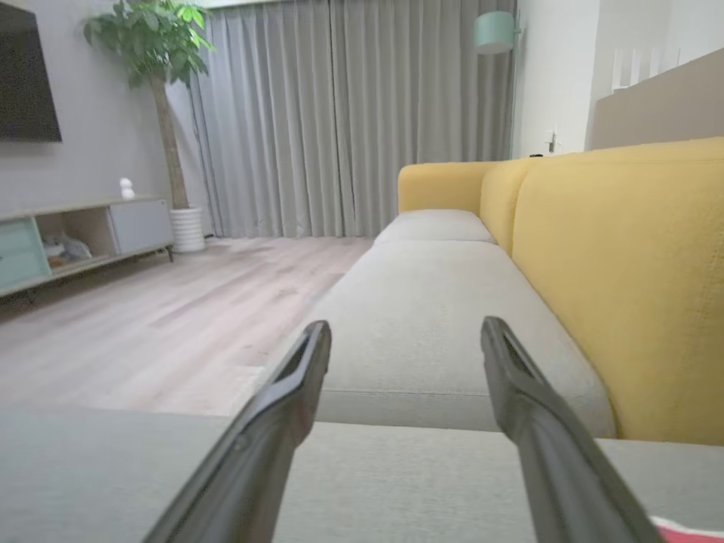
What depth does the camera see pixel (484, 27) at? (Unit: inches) 105.4
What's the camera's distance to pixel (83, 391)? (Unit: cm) 123.7
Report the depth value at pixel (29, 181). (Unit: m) 2.339
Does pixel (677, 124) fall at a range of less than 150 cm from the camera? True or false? True
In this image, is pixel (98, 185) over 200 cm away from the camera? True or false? True
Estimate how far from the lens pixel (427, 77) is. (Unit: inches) 130.3
